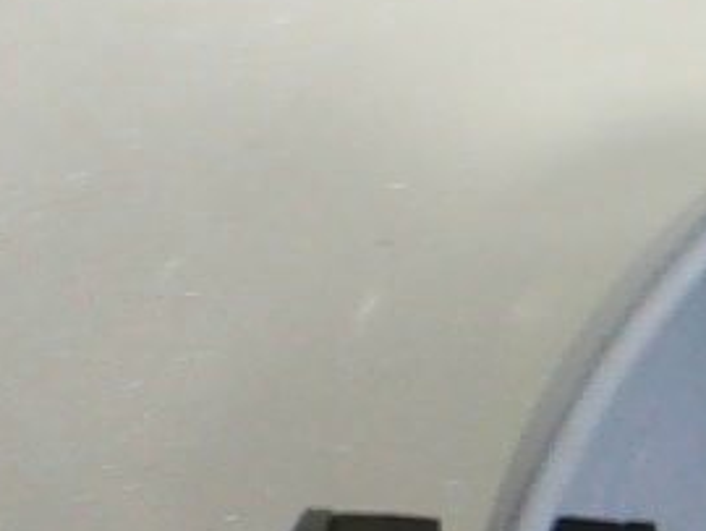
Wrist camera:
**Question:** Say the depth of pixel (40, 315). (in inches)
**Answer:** 10.1 in

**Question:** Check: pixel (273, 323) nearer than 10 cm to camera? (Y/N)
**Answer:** N

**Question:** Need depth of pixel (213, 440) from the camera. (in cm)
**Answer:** 25.8 cm

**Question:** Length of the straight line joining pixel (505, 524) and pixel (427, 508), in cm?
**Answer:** 14.9 cm

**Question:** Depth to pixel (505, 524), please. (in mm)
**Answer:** 113 mm

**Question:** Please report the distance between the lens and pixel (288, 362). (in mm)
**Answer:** 259 mm

